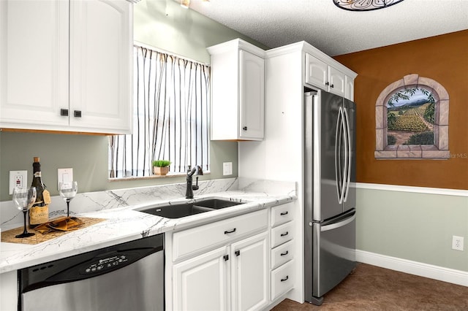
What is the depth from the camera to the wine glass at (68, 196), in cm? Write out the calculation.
Edges: (68, 182), (68, 217)
True size parallel to the image plane ~ 19.3 cm
Apparent size = 217 - 182 = 35 px
Focal length ~ 310 px
Distance from the camera = focal length * true size / apparent size = 310 * 19.3 / 35 = 170.9 cm
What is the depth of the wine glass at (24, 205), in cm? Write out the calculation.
Edges: (24, 188), (24, 238)
True size parallel to the image plane ~ 22.3 cm
Apparent size = 238 - 188 = 50 px
Distance from the camera = focal length * true size / apparent size = 310 * 22.3 / 50 = 138.3 cm
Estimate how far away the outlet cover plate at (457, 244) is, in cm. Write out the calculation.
Edges: (457, 236), (457, 250)
True size parallel to the image plane ~ 14.6 cm
Apparent size = 250 - 236 = 14 px
Distance from the camera = focal length * true size / apparent size = 310 * 14.6 / 14 = 323.3 cm
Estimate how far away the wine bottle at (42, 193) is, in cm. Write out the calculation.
Edges: (37, 156), (32, 227)
True size parallel to the image plane ~ 37.1 cm
Apparent size = sqrt((37 - 32)**2 + (227 - 156)**2) = 71 px
Distance from the camera = focal length * true size / apparent size = 310 * 37.1 / 71 = 162.0 cm
